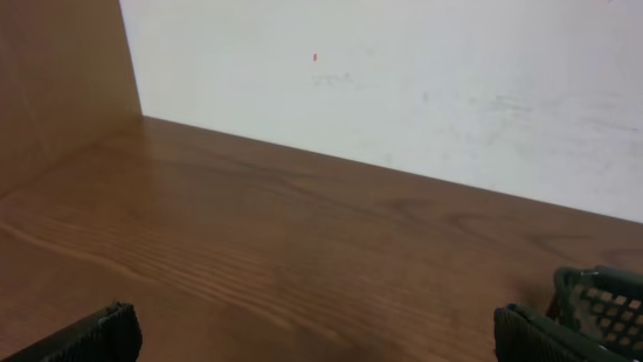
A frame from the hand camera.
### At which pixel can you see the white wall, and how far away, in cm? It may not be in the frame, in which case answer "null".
<426, 61>, 55.2 cm

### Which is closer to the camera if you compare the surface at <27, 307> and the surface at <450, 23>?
The surface at <27, 307>.

